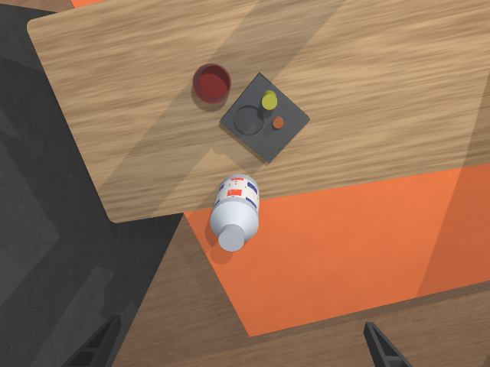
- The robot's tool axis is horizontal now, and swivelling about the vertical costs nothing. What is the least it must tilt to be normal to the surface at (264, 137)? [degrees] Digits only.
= 90
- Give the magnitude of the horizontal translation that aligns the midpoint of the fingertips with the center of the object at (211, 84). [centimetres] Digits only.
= 8
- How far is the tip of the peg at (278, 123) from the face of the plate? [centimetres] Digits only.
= 1
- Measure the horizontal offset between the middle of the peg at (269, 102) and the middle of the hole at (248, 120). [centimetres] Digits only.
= 4
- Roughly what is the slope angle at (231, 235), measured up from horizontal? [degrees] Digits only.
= 0
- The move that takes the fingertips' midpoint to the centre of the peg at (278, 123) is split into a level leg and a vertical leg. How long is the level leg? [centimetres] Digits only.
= 3
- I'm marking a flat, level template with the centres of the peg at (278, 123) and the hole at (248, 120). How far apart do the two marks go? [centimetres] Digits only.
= 4
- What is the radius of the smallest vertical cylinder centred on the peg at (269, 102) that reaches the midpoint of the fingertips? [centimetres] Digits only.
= 4
